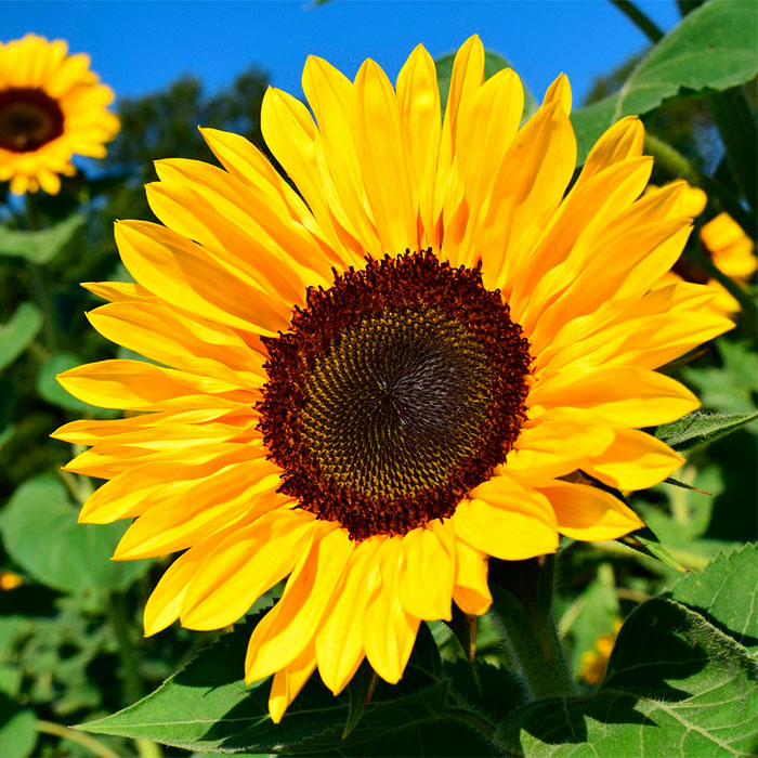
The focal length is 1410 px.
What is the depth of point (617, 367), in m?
0.356
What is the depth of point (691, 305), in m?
0.362
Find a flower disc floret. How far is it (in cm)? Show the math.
Position in the image: (394, 394)
Endpoints: (312, 511), (479, 269)
Apparent size = √((479 - 312)² + (511 - 269)²) = 294 px
Real size ≈ 8.8 cm
Depth = focal length · real size / apparent size = 1410 · 8.8 / 294 = 42.2 cm
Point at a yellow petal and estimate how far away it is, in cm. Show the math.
Position in the image: (420, 131)
Endpoints: (416, 47), (429, 244)
Apparent size = √((429 - 416)² + (244 - 47)²) = 197 px
Real size ≈ 5.6 cm
Depth = focal length · real size / apparent size = 1410 · 5.6 / 197 = 40.1 cm
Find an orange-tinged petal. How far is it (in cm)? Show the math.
Position in the image: (618, 394)
Endpoints: (532, 390), (698, 403)
Apparent size = √((698 - 532)² + (403 - 390)²) = 167 px
Real size ≈ 4.2 cm
Depth = focal length · real size / apparent size = 1410 · 4.2 / 167 = 35.5 cm
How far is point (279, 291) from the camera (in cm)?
43.7
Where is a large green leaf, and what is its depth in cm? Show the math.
Position in the image: (245, 714)
Endpoints: (79, 727), (446, 697)
Apparent size = √((446 - 79)² + (727 - 697)²) = 368 px
Real size ≈ 10.2 cm
Depth = focal length · real size / apparent size = 1410 · 10.2 / 368 = 39.1 cm
